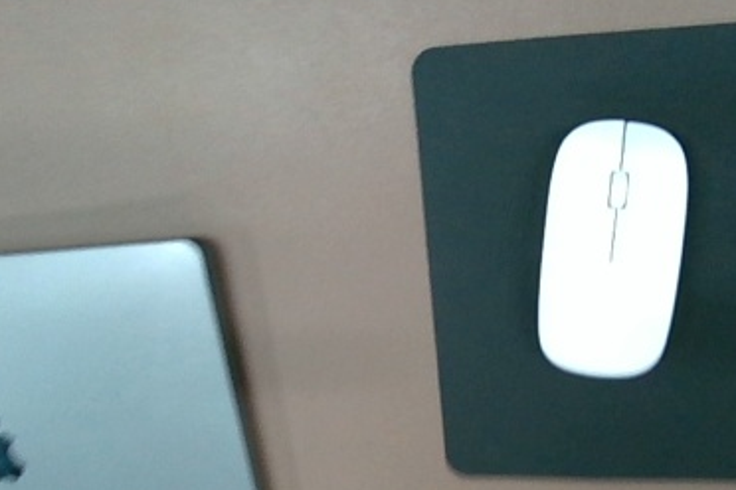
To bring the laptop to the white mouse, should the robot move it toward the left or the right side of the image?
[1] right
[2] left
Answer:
[1]
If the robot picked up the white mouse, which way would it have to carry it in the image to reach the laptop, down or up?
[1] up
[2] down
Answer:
[2]
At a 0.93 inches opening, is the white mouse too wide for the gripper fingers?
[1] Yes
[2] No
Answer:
[1]
